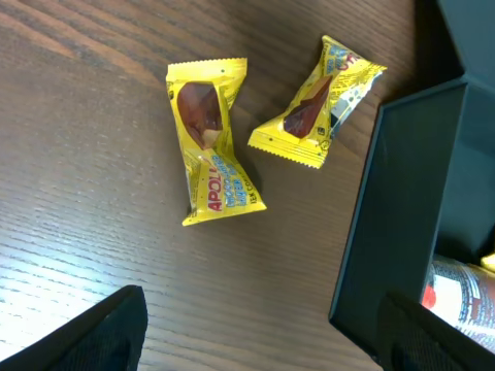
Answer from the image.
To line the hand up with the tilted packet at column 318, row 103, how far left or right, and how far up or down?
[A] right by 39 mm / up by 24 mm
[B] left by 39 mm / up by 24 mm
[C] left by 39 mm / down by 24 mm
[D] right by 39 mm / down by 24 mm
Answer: A
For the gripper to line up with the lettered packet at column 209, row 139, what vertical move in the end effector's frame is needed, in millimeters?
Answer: Up by 6 mm.
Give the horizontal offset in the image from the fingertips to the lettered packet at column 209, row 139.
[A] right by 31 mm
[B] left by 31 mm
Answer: B
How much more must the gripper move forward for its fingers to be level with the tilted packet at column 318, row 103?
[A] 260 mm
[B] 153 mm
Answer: B
